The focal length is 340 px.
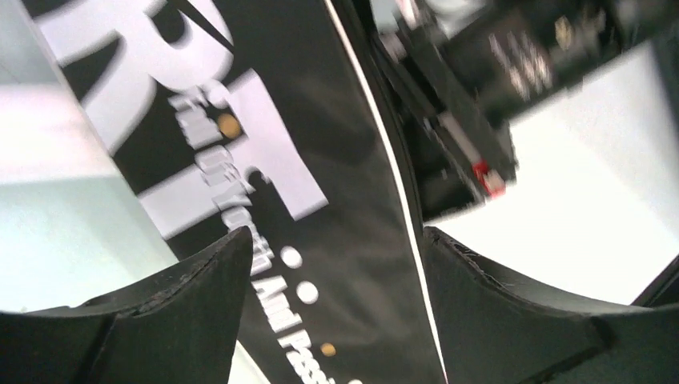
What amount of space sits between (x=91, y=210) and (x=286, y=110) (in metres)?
0.186

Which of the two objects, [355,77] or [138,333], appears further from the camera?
[355,77]

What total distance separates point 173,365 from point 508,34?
169mm

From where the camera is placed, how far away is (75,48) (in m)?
0.193

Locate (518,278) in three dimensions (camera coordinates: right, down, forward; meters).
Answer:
(0.046, 0.022, 0.089)

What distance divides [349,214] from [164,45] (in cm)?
14.4

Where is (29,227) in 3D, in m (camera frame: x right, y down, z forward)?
(-0.236, 0.026, 0.257)

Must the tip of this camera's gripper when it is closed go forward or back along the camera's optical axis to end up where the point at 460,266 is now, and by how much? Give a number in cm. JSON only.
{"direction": "back", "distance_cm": 4.8}

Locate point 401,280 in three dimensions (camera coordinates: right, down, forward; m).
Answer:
(0.036, 0.052, 0.205)

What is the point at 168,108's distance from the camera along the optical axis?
19.9 centimetres

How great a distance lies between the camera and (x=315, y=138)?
0.642 ft

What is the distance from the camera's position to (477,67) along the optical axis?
0.153 m

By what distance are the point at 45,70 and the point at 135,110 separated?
5.48 inches

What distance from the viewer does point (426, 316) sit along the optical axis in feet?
0.686

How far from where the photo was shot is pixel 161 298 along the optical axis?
0.249 feet

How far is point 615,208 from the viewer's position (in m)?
0.317

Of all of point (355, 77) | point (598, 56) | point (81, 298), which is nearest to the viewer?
point (598, 56)

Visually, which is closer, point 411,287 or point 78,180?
point 411,287

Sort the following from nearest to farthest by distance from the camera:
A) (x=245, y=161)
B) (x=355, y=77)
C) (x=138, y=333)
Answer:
(x=138, y=333)
(x=355, y=77)
(x=245, y=161)

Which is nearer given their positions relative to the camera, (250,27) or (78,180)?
(250,27)

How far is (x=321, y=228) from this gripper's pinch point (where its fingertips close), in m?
0.057

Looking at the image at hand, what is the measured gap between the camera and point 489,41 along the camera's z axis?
0.150 meters

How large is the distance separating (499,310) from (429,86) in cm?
11.2

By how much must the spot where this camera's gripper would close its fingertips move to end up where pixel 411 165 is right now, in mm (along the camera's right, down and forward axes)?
(40, -33, 40)

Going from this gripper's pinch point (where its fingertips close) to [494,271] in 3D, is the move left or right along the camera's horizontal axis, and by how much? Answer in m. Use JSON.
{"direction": "right", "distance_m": 0.043}

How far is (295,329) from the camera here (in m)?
0.215

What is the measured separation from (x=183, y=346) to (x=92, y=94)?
0.178 metres
